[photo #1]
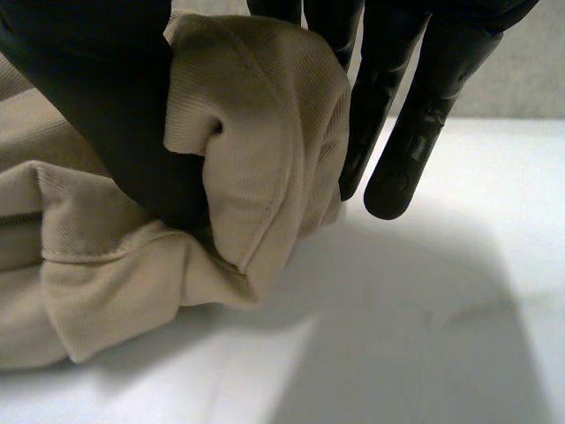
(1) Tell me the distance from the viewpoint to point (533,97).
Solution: 49.9 centimeters
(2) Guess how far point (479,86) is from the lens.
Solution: 52.1 centimeters
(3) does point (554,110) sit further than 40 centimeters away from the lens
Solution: yes
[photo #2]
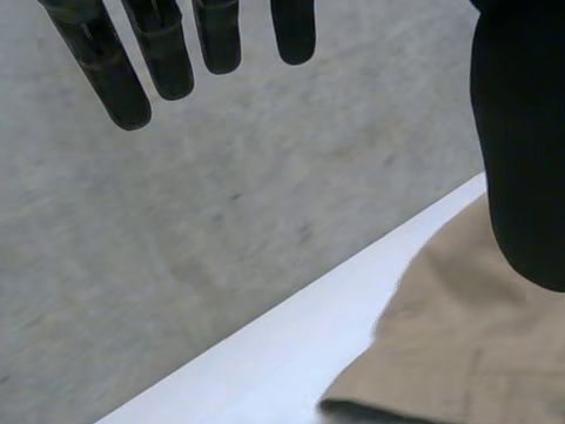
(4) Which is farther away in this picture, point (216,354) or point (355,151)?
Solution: point (355,151)
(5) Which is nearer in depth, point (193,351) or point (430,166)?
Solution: point (193,351)
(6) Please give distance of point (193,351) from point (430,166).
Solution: 51.0 centimeters
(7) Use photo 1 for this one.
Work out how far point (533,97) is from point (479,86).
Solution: 7.3 centimeters
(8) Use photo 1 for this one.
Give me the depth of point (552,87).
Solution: 48.6 centimeters
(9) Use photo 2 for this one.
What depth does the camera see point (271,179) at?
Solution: 68.5 centimeters
